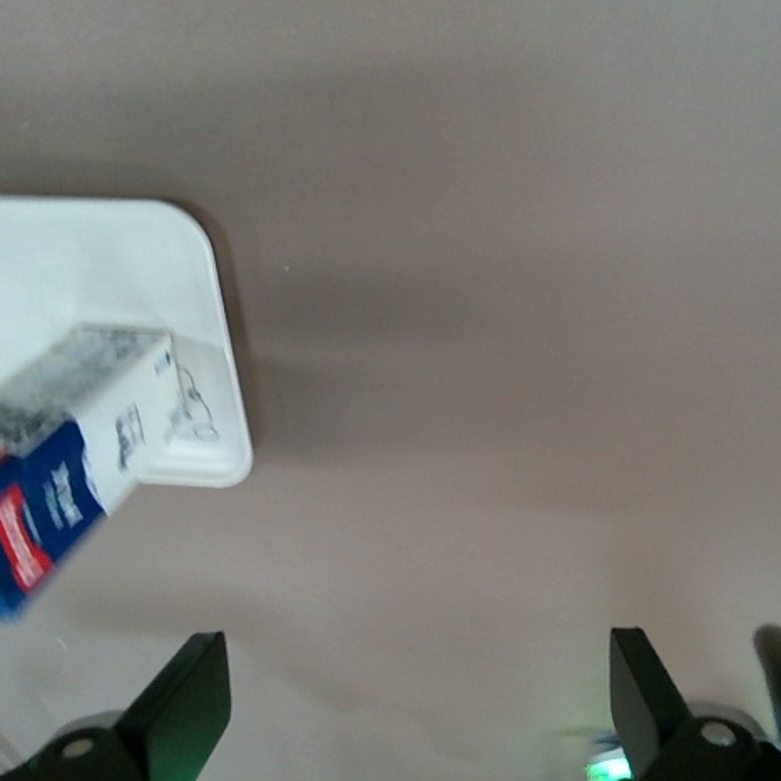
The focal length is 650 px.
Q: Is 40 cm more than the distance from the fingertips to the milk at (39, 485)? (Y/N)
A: Y.
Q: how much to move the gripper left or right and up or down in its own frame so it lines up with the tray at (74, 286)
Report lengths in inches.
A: 9.9 left; 4.2 up
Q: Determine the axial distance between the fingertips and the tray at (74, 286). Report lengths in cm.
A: 29.3
